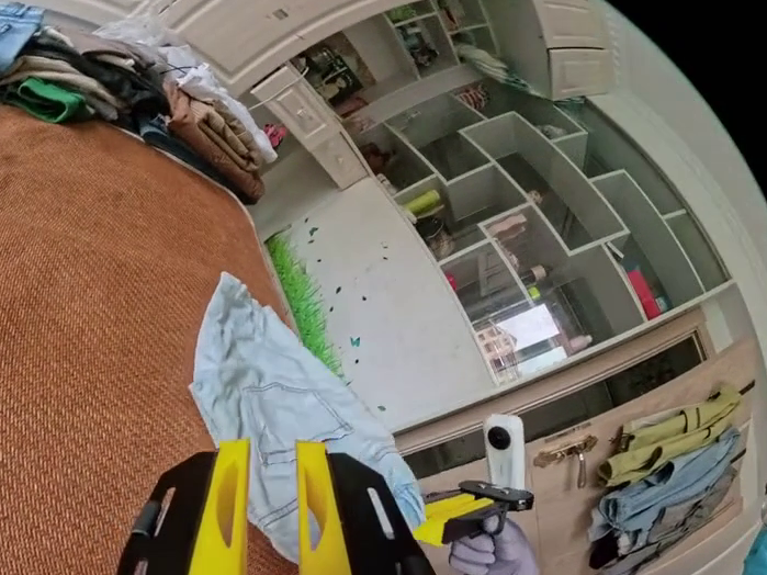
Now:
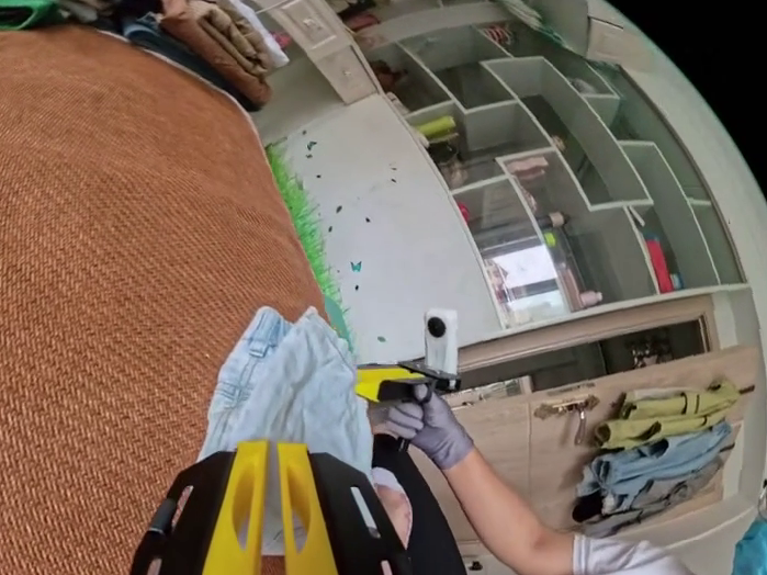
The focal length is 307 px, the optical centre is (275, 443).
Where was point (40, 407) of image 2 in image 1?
[59, 412]
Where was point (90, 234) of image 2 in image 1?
[107, 304]
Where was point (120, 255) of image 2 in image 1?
[127, 321]
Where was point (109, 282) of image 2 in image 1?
[118, 339]
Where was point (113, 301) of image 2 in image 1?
[120, 352]
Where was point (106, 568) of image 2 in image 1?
[85, 531]
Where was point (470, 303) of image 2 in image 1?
[463, 367]
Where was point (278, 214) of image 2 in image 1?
[265, 294]
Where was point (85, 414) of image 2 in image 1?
[89, 422]
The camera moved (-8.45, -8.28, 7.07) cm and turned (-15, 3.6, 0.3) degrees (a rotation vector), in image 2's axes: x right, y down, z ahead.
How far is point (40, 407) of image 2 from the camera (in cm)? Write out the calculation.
Same point in image 1: (59, 412)
Lens distortion: too large to triangulate
Estimated depth ≈ 19.9 cm
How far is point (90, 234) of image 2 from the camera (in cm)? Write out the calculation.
Same point in image 1: (107, 304)
Lens distortion: too large to triangulate
Estimated depth ≈ 24.3 cm
